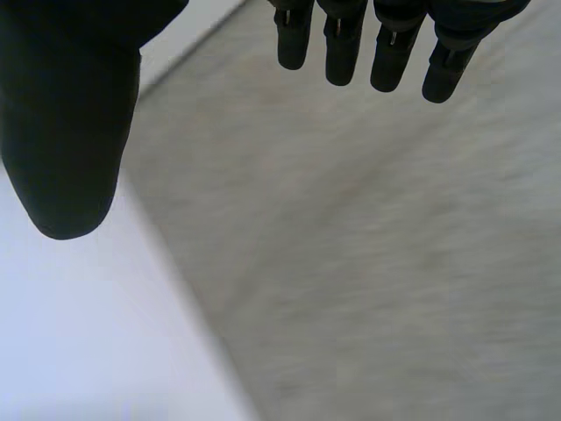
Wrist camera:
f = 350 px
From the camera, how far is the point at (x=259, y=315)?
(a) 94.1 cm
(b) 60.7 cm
(b)
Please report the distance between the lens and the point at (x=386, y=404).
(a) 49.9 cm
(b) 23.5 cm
(a)
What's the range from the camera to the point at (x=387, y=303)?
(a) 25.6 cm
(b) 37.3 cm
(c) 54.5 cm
(c)
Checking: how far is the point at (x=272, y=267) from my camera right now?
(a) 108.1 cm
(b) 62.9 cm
(b)
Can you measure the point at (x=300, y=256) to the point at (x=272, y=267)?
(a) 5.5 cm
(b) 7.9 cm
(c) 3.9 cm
(a)
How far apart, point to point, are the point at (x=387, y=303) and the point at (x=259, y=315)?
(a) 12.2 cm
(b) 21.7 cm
(b)
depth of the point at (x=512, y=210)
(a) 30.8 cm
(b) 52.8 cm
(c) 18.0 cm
(b)
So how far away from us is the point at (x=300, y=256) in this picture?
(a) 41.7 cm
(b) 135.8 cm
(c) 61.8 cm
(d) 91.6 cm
(c)
